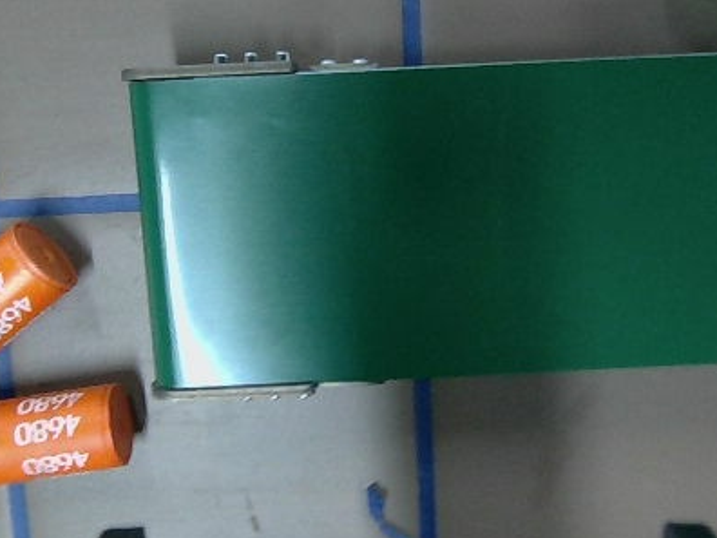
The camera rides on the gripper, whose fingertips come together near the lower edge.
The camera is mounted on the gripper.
Input: From the camera, how far is the orange cylinder seen at column 22, row 274?
Output: 42.6 cm.
Input: The orange cylinder seen at column 22, row 274, left of the hand or right of it?
Output: Left.
